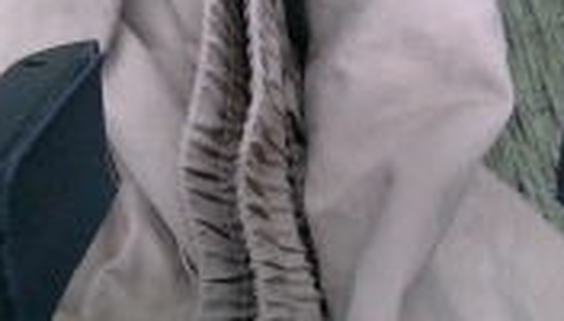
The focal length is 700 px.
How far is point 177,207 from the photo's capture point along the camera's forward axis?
6.52 inches

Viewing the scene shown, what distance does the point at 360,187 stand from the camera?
0.131m

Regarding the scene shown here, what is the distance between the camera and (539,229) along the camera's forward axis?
0.633 feet

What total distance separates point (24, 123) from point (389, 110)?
3.07 inches

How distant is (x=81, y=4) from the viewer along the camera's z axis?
166 mm

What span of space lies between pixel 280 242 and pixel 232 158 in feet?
0.063

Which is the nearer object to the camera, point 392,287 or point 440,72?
point 392,287

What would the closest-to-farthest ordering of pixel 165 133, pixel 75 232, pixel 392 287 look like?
pixel 75 232
pixel 392 287
pixel 165 133

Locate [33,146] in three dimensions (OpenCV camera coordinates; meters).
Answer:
(-0.028, -0.002, 0.078)

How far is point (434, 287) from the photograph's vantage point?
0.475 ft

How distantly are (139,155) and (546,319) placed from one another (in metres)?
0.114

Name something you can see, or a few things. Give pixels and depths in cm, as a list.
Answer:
- crumpled beige garment (302, 187): 14.0 cm

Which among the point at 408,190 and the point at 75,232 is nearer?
the point at 75,232

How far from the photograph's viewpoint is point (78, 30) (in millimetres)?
166

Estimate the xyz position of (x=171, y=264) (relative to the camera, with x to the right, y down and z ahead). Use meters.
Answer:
(-0.027, 0.025, 0.171)

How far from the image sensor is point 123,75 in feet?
0.561

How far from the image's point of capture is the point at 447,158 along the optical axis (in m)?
0.128

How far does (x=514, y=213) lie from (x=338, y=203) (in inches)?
3.11
